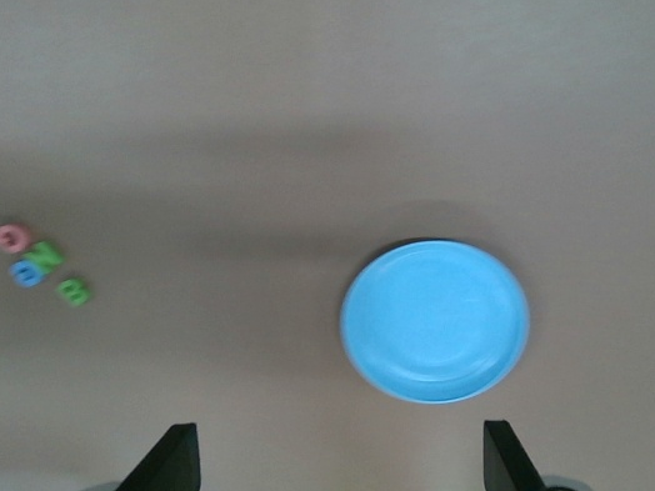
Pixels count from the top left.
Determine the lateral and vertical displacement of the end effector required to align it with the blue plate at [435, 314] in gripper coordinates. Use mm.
right: 85 millimeters and down: 51 millimeters
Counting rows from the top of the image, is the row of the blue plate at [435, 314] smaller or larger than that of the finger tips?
smaller
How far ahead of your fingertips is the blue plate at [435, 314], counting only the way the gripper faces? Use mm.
approximately 375 millimeters
